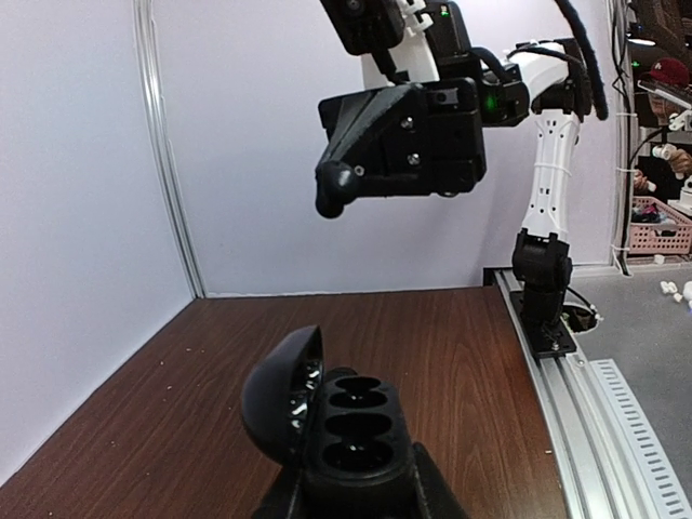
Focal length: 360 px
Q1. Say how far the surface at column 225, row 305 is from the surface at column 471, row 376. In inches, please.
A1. The vector from the surface at column 225, row 305 to the surface at column 471, row 376 has a length of 22.1 inches.

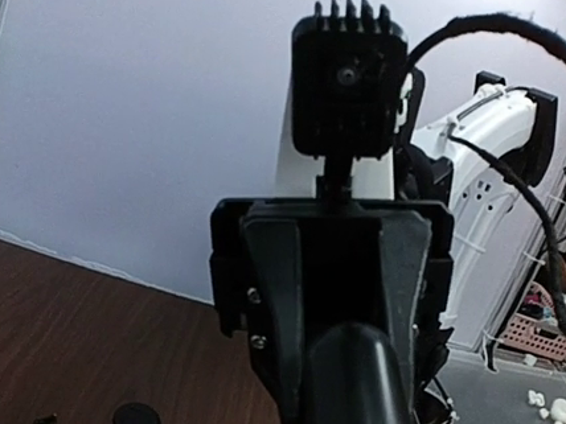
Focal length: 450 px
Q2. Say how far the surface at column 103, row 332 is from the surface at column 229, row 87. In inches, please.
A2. The vector from the surface at column 103, row 332 to the surface at column 229, row 87 has a length of 15.4 inches.

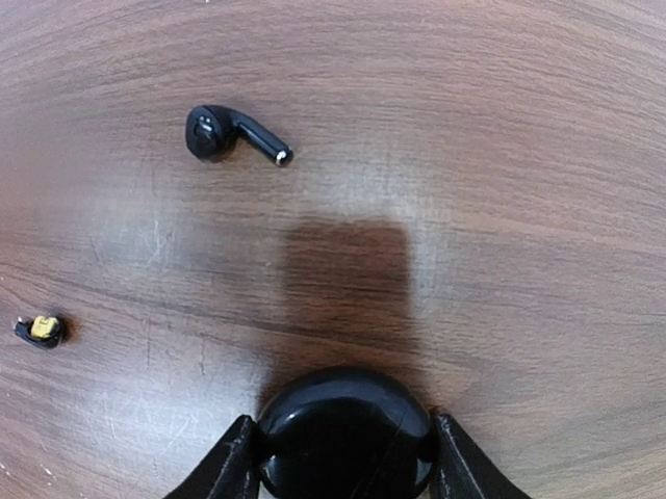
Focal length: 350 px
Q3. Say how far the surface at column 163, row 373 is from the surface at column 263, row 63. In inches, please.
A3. The vector from the surface at column 163, row 373 to the surface at column 263, row 63 has a length of 4.1 inches.

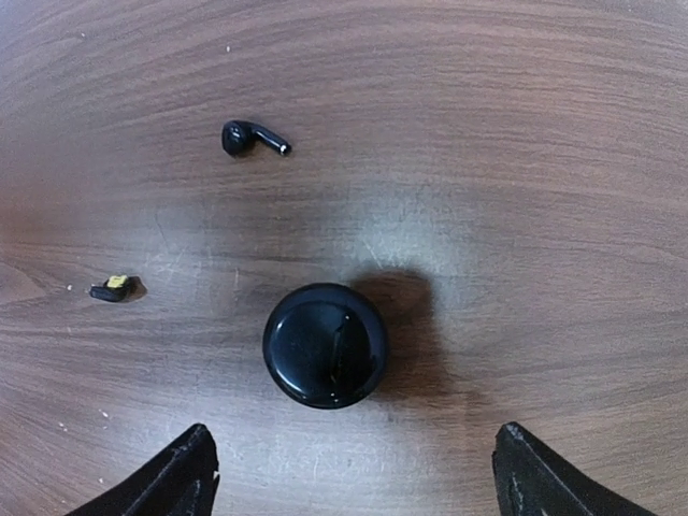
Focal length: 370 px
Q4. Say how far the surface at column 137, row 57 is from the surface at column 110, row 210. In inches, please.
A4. The vector from the surface at column 137, row 57 to the surface at column 110, row 210 has a length of 3.9 inches.

